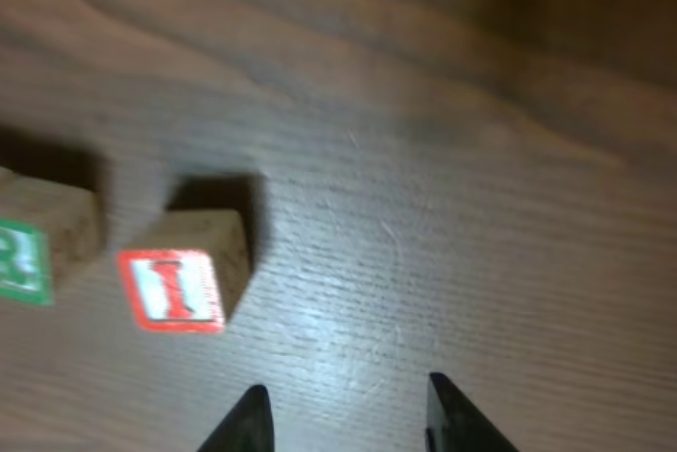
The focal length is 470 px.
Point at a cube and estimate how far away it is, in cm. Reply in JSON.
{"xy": [185, 261], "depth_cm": 13.7}
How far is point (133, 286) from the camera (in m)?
0.14
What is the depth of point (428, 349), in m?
0.18
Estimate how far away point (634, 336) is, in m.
0.16
